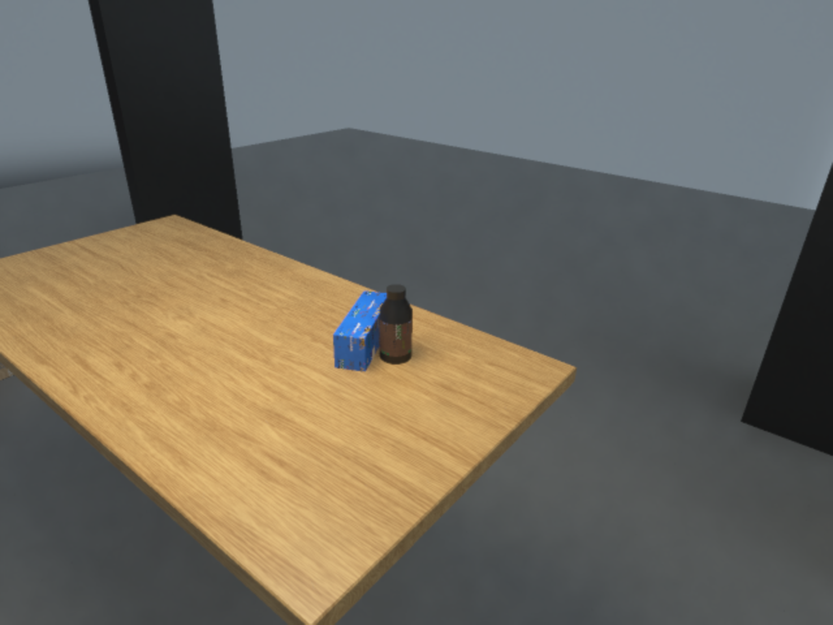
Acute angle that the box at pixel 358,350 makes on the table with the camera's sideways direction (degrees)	78 deg
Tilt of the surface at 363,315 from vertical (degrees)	90 deg
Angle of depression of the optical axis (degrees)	28 deg
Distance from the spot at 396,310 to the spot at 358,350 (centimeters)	8.4 centimetres
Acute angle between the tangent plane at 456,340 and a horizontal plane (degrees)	0 deg
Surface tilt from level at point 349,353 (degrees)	90 deg
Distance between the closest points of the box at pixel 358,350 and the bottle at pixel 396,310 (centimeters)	0.7 centimetres
